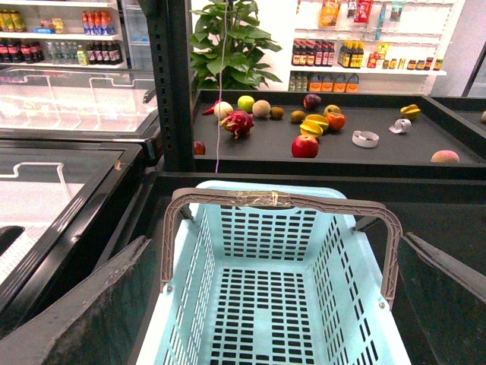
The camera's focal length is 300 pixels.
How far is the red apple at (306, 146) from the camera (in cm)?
106.7
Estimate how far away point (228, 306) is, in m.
0.585
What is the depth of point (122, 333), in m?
0.083
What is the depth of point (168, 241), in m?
0.371
